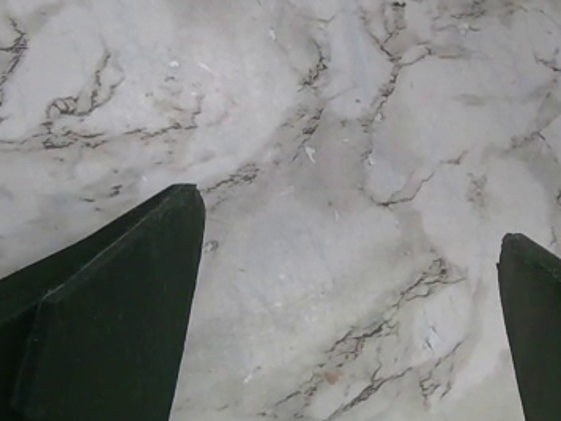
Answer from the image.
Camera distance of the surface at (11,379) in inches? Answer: 3.0 inches.
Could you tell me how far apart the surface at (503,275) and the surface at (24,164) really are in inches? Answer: 5.4 inches.
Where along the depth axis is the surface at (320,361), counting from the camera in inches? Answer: 9.1 inches.
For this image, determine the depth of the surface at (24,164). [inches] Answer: 7.5 inches.
